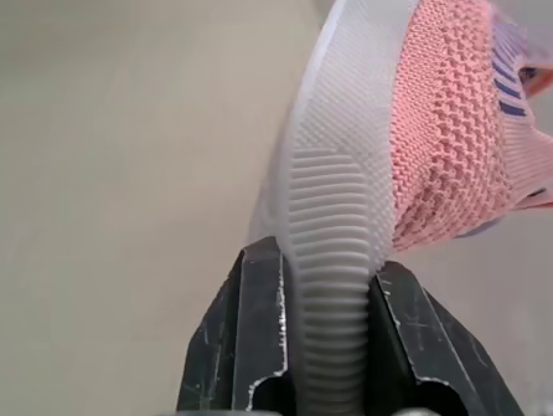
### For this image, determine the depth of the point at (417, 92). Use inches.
5.0

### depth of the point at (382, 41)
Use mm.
113

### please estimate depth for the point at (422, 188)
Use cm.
12.2

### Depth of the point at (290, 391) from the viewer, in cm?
6.4

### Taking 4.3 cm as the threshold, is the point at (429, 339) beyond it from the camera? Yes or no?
yes

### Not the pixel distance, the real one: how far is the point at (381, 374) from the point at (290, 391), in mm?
17

